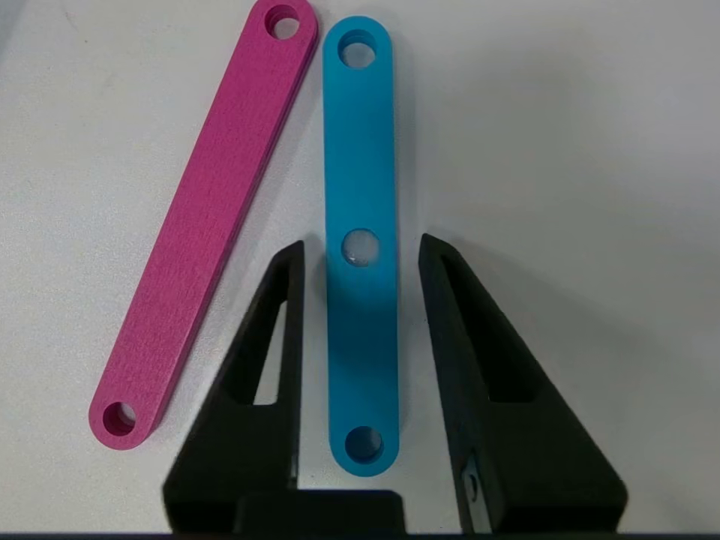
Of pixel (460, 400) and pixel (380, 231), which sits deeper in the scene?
pixel (380, 231)
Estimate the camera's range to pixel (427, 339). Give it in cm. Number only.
13.1
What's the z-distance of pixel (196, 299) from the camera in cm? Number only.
12.5
